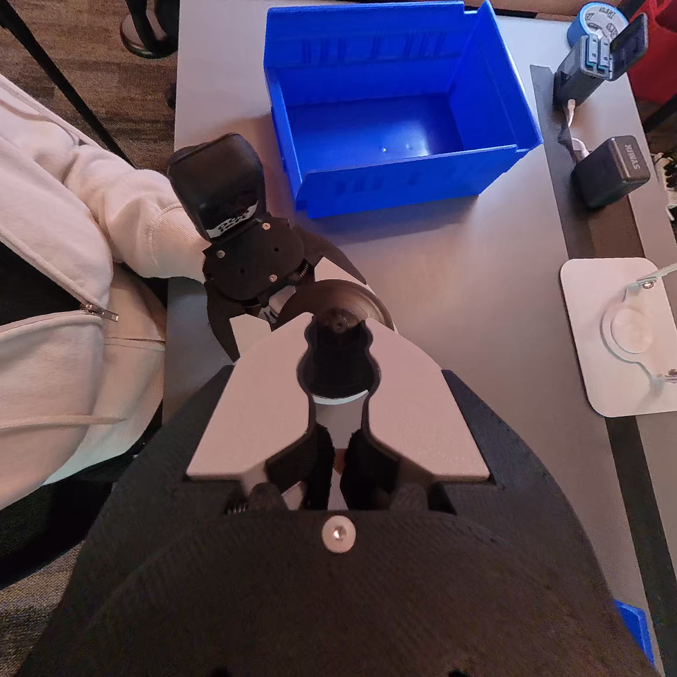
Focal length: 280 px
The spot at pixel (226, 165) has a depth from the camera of 136 mm.
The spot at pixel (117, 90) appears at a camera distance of 1187 mm.
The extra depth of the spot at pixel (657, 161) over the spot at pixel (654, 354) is 886 mm.
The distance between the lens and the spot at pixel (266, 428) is 74 mm.
